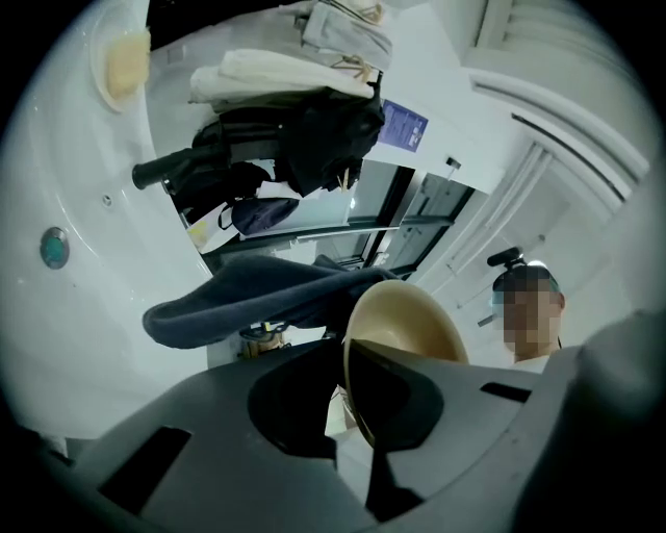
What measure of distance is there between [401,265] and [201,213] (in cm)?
405.0

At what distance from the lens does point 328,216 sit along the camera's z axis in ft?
5.835

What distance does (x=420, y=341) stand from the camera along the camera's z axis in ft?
0.412

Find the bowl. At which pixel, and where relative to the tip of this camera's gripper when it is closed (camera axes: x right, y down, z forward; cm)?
(401,338), offset (5.0, 1.5, 1.9)

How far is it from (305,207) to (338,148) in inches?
41.75

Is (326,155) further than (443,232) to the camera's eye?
No

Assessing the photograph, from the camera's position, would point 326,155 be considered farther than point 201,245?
No

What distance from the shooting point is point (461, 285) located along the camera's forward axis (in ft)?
11.614

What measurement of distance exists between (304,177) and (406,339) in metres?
0.678

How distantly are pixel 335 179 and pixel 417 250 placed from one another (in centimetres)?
340.3

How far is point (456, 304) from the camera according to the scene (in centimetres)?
373.9

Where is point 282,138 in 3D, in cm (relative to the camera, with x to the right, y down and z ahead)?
(-18.9, -43.5, 44.7)

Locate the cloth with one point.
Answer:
[250, 296]

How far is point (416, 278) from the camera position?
4.177 m

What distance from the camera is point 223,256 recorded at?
1.547 m

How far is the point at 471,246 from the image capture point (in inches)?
118.10

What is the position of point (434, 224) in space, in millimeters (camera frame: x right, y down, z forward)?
(1909, -772, 2747)

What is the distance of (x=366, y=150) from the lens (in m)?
0.725

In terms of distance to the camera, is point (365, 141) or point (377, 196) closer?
point (365, 141)
